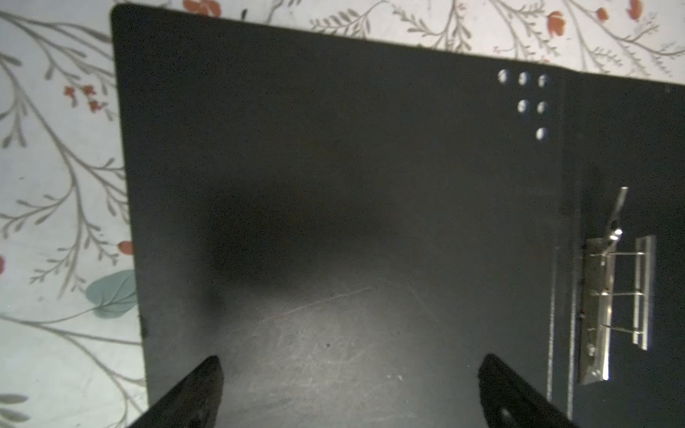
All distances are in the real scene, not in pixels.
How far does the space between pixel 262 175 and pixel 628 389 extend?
30.9 centimetres

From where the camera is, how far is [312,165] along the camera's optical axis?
0.130 meters

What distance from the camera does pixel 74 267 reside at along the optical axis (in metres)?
0.109

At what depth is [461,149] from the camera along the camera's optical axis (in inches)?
5.90

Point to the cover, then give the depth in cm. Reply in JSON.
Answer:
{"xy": [340, 170], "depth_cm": 13.4}

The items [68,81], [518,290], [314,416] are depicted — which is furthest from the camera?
[518,290]

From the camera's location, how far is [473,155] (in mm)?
152

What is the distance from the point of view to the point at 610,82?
0.578 feet

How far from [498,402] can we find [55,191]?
0.177 meters

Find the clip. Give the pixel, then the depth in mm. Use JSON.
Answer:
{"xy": [606, 303], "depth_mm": 178}

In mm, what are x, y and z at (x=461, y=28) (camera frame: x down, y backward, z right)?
(-97, -147, 67)

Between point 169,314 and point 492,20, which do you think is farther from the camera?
point 492,20

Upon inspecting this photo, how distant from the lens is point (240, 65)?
0.395ft

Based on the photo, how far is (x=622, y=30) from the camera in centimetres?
17.7

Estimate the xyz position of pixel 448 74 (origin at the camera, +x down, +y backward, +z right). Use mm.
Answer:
(-72, -146, 59)

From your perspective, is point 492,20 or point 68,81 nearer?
point 68,81

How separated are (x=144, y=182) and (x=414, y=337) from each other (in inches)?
5.99

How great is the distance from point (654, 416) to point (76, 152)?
42.0 centimetres

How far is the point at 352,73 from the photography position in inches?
5.22
